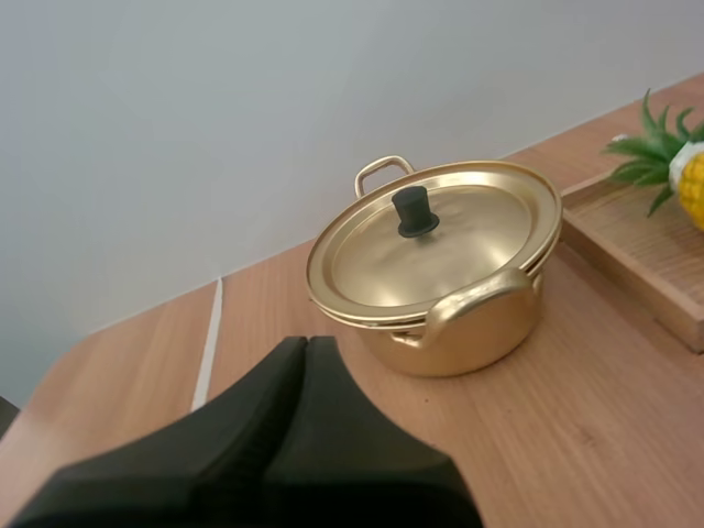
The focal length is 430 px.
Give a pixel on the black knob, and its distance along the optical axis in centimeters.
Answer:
(411, 211), 26.7 centimeters

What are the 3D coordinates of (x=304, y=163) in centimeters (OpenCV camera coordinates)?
(-5.9, -10.6, 45.6)

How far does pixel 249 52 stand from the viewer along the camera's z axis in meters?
0.39

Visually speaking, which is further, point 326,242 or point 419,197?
point 326,242

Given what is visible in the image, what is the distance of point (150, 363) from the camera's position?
41.8 cm

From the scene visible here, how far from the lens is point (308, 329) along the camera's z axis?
14.47 inches

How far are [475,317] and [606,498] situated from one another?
0.319 feet

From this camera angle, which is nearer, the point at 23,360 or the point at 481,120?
the point at 481,120

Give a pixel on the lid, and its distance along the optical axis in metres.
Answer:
(432, 235), 0.265 metres

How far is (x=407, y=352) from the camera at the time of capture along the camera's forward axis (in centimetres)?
25.0

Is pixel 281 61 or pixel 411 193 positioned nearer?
pixel 411 193

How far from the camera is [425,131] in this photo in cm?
46.0

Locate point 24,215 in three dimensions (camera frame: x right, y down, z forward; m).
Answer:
(-0.344, -0.049, 0.435)

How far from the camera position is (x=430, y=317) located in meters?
0.20

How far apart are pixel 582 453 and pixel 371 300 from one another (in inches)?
5.18

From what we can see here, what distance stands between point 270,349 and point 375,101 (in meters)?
0.27

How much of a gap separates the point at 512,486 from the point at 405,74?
1.221 feet

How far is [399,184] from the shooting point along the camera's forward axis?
35.2cm

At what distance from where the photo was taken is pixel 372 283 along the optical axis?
262mm
